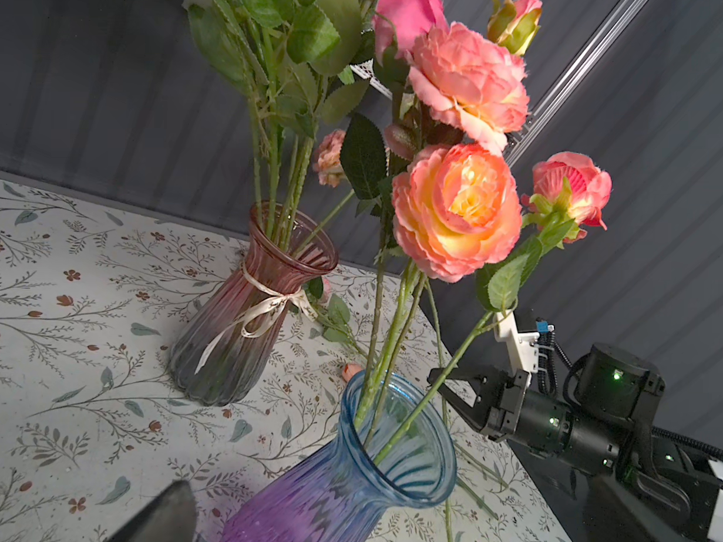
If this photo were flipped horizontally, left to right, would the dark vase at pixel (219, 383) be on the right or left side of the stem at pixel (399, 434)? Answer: Right
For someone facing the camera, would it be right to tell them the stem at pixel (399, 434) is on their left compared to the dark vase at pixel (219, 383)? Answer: Yes
